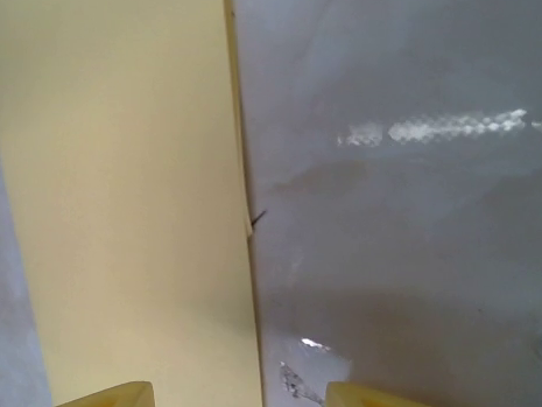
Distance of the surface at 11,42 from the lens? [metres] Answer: Around 0.137 m.
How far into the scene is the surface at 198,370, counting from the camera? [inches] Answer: Roughly 4.6 in.
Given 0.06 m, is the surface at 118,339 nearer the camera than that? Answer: No.
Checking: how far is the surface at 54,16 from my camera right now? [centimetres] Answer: Somewhere near 12.3 cm.
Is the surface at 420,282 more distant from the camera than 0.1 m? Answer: No.
